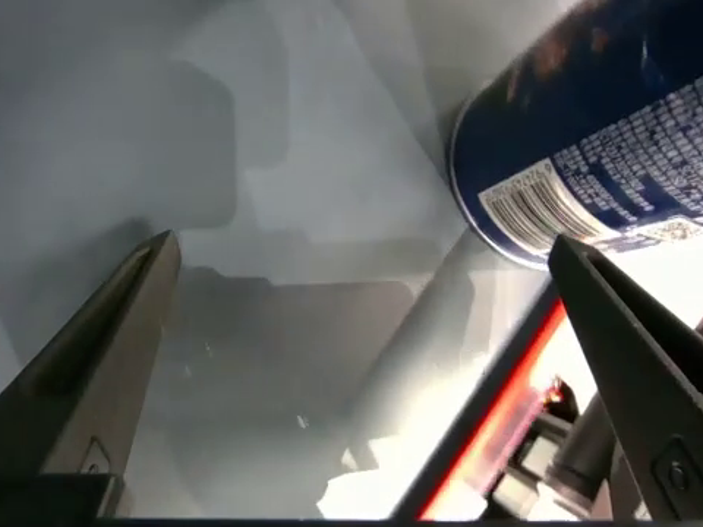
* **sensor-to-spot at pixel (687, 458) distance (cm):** 8.0
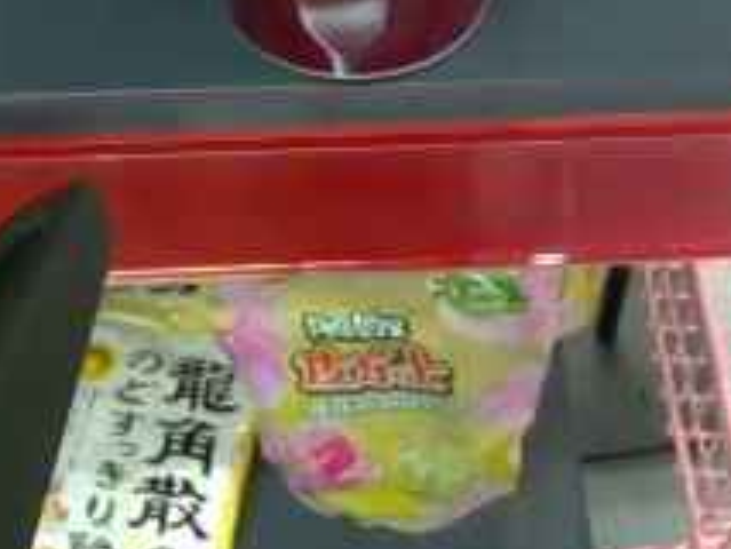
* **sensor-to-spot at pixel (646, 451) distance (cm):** 121.0
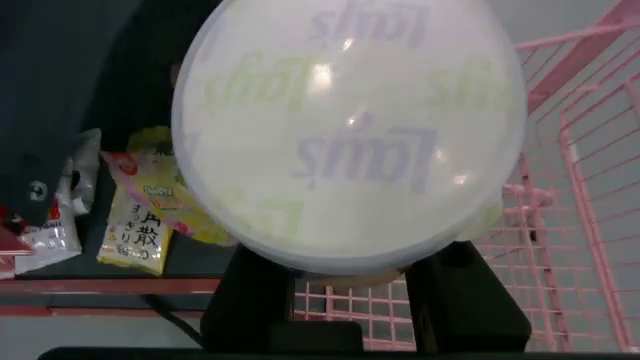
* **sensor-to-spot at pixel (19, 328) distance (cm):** 107.9
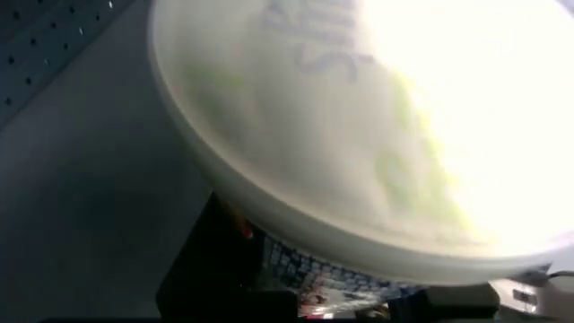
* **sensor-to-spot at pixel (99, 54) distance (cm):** 31.5
